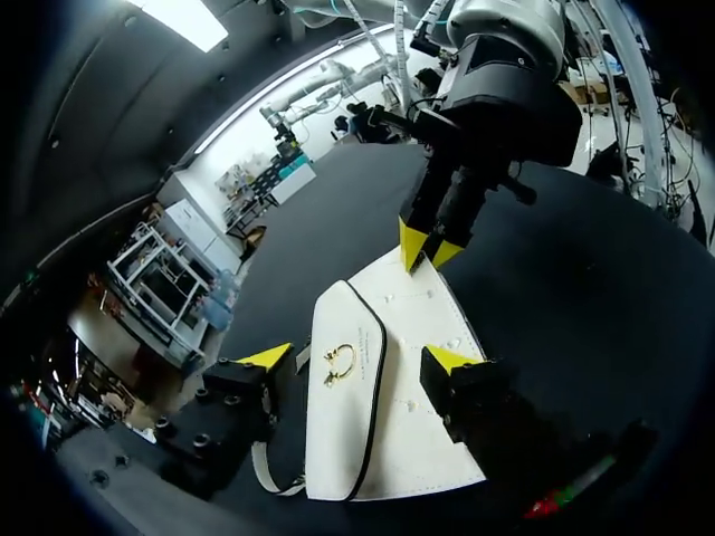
- distance camera to the point at (364, 109): 3.9 m
- depth to the point at (170, 296): 2.9 m
- depth reading for the point at (388, 95): 4.3 m
- the point at (460, 289) range from camera: 0.2 m
- the point at (210, 289) camera depth: 3.3 m
